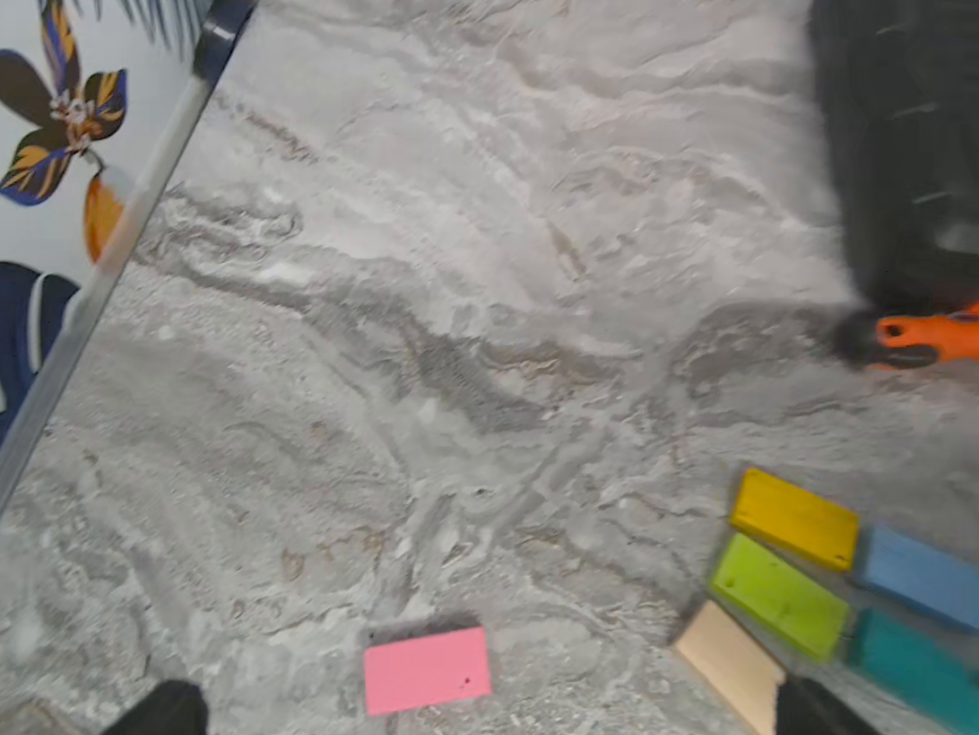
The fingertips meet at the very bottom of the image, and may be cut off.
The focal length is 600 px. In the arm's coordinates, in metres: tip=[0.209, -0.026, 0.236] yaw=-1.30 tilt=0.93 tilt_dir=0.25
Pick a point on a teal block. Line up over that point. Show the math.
Teal block: at (919, 675)
Going straight down, the gripper lands at: (482, 699)
Gap right in the picture ≈ 0.214 m
Gap up in the picture ≈ 0.008 m
Picture right, in the arm's axes = (cos(yaw), sin(yaw)) = (cos(-1.30), sin(-1.30)) = (0.267, -0.964)
Picture up, in the arm's axes = (-sin(yaw), cos(yaw)) = (0.964, 0.267)
Move = gap right × picture right + gap up × picture up = 0.214 × (0.267, -0.964) + 0.008 × (0.964, 0.267) = (0.065, -0.204) m
Target = tip + move = (0.209, -0.026) + (0.065, -0.204) = (0.274, -0.230) m
Distance to move = √(0.065² + (-0.204)²) = 0.214 m
Lined up already (within 0.02 m)? 0.214 ≥ 0.02, so no
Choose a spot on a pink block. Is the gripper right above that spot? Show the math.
Pink block: at (428, 669)
Going straight down, the gripper lands at: (482, 699)
Gap right in the picture ≈ -0.027 m
Gap up in the picture ≈ 0.013 m
Picture right, in the arm's axes = (cos(yaw), sin(yaw)) = (cos(-1.30), sin(-1.30)) = (0.267, -0.964)
Picture up, in the arm's axes = (-sin(yaw), cos(yaw)) = (0.964, 0.267)
Move = gap right × picture right + gap up × picture up = -0.027 × (0.267, -0.964) + 0.013 × (0.964, 0.267) = (0.005, 0.029) m
Target = tip + move = (0.209, -0.026) + (0.005, 0.029) = (0.214, 0.003) m
Distance to move = √(0.005² + 0.029²) = 0.029 m
Lined up (within 0.02 m)? 0.029 ≥ 0.02, so no
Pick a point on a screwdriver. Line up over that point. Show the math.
Screwdriver: at (947, 338)
Going straight down, the gripper lands at: (482, 699)
Gap right in the picture ≈ 0.273 m
Gap up in the picture ≈ 0.175 m
Picture right, in the arm's axes = (cos(yaw), sin(yaw)) = (cos(-1.30), sin(-1.30)) = (0.267, -0.964)
Picture up, in the arm's axes = (-sin(yaw), cos(yaw)) = (0.964, 0.267)
Move = gap right × picture right + gap up × picture up = 0.273 × (0.267, -0.964) + 0.175 × (0.964, 0.267) = (0.242, -0.216) m
Target = tip + move = (0.209, -0.026) + (0.242, -0.216) = (0.451, -0.242) m
Distance to move = √(0.242² + (-0.216)²) = 0.324 m
Lined up already (within 0.02 m)? 0.324 ≥ 0.02, so no
